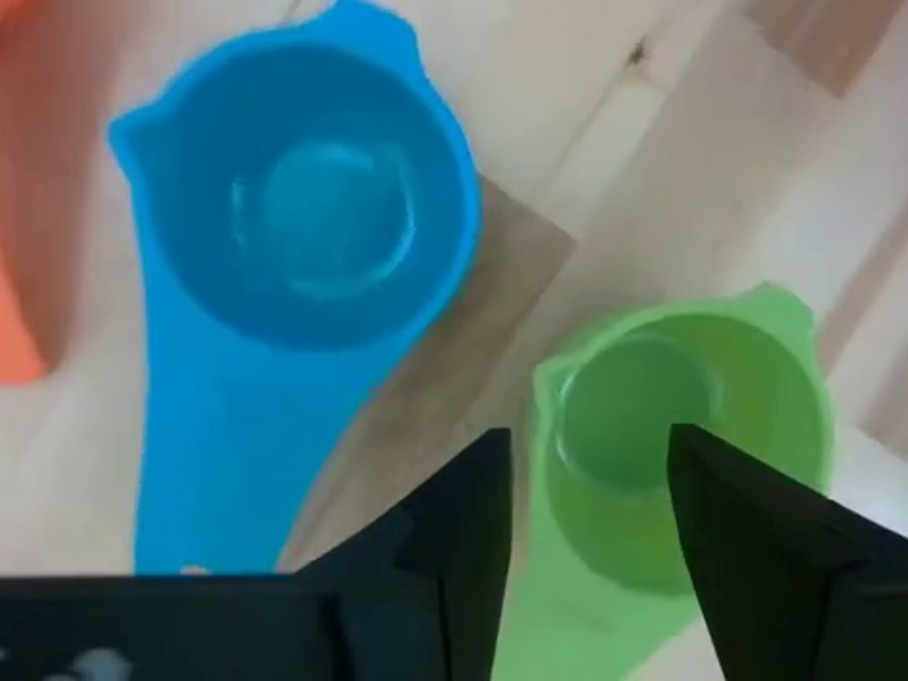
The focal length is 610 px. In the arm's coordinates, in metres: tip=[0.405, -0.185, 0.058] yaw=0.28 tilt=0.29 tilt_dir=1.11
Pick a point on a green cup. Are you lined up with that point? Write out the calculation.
Green cup: at (627, 420)
Where the gripper would land: (528, 389)
Gap right in the image ≈ 0.027 m
Gap up in the image ≈ -0.010 m
Image right, in the arm's axes = (cos(yaw), sin(yaw)) = (cos(0.28), sin(0.28)) = (0.961, 0.276)
Image up, in the arm's axes = (-sin(yaw), cos(yaw)) = (-0.276, 0.961)
Move = gap right · image right + gap up · image up = 0.027 · (0.961, 0.276) + (-0.010) · (-0.276, 0.961) = (0.029, -0.002) m
New position = tip + move = (0.405, -0.185) + (0.029, -0.002) = (0.434, -0.187) m
Length of the move = √(0.029² + (-0.002)²) = 0.029 m
Lined up (within 0.02 m)? 0.029 ≥ 0.02, so no
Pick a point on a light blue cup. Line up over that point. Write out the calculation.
Light blue cup: at (292, 199)
Where the gripper would land: (528, 389)
Gap right in the image ≈ -0.058 m
Gap up in the image ≈ 0.049 m
Image right, in the arm's axes = (cos(yaw), sin(yaw)) = (cos(0.28), sin(0.28)) = (0.961, 0.276)
Image up, in the arm's axes = (-sin(yaw), cos(yaw)) = (-0.276, 0.961)
Move = gap right · image right + gap up · image up = -0.058 · (0.961, 0.276) + 0.049 · (-0.276, 0.961) = (-0.069, 0.031) m
New position = tip + move = (0.405, -0.185) + (-0.069, 0.031) = (0.336, -0.154) m
Length of the move = √((-0.069)² + 0.031²) = 0.076 m
Lined up to begin with (within 0.02 m)? 0.076 ≥ 0.02, so no
